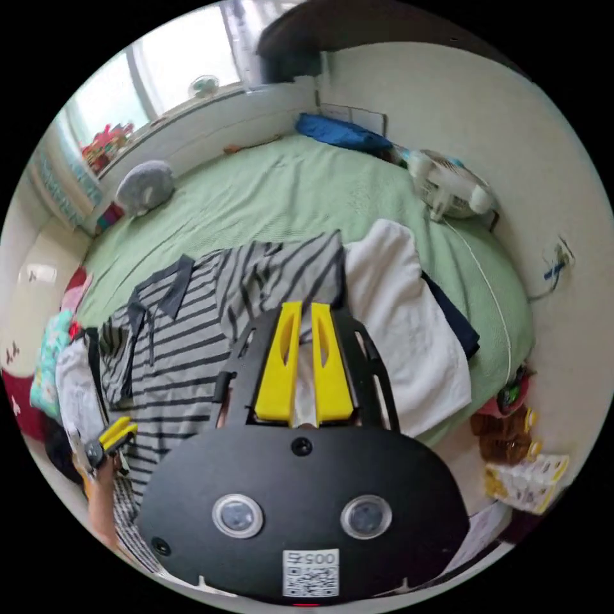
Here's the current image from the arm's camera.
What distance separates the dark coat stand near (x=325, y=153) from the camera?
There isn't a dark coat stand in this view.
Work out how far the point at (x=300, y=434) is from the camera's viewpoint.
Close to 1.9in.
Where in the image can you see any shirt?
(x=179, y=345)
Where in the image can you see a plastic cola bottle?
I can't find the plastic cola bottle in this picture.
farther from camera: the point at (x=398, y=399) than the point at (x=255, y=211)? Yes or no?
No
